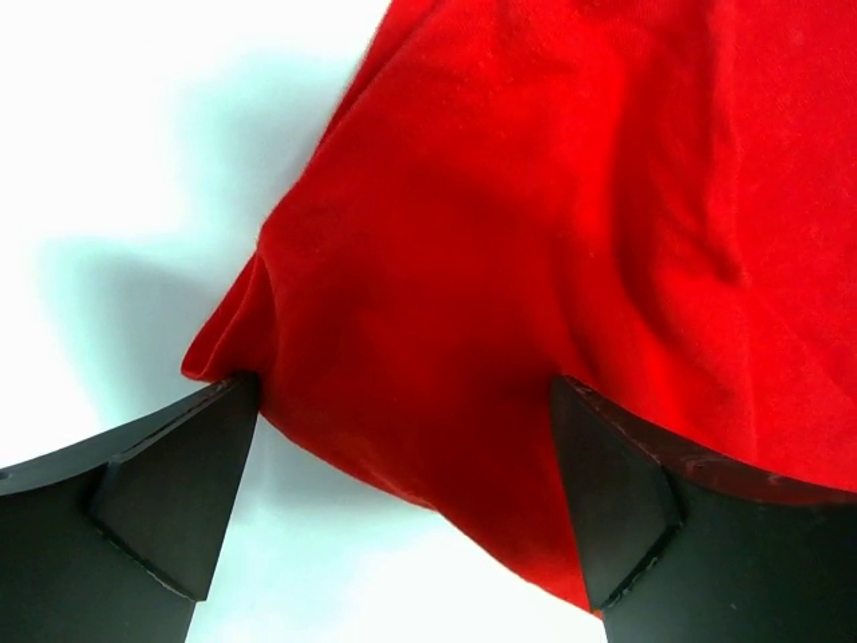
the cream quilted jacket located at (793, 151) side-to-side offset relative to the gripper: not visible
Euclidean distance to the shirt located at (536, 241) from fingertips: 5.5 centimetres
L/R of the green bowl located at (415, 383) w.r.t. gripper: not visible
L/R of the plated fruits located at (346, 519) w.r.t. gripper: not in the image
